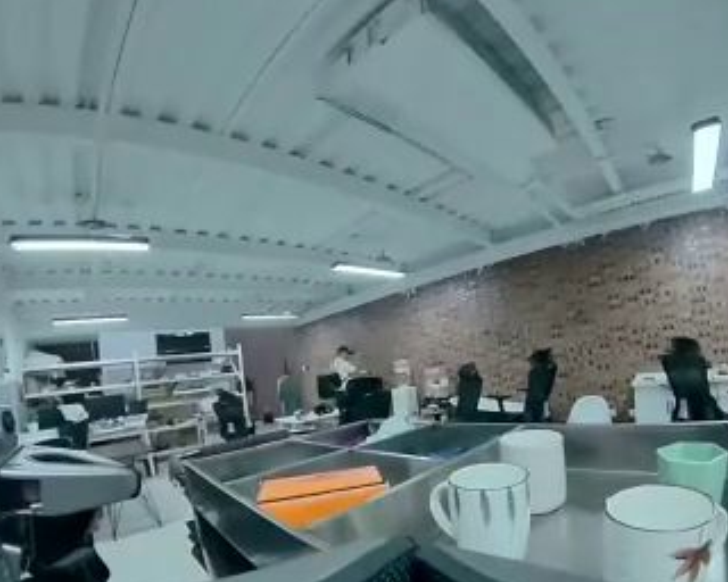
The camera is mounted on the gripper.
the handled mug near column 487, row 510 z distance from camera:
25.5 centimetres.
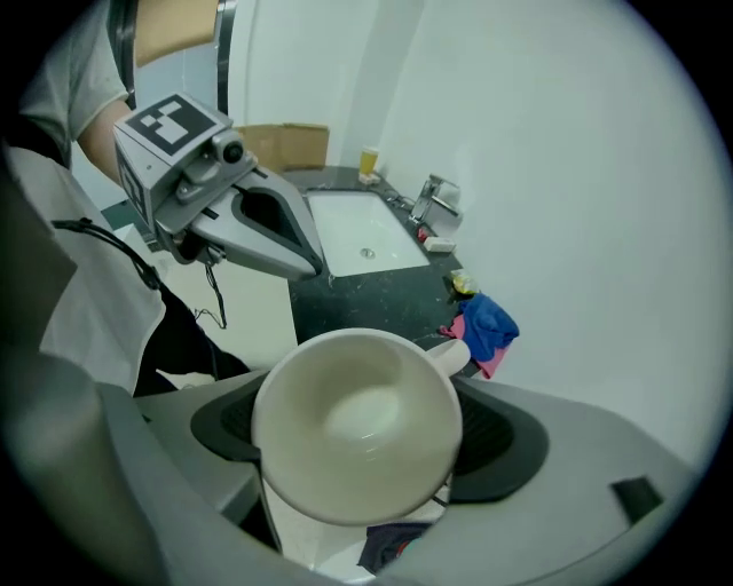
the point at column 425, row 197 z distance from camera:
49.2 centimetres.
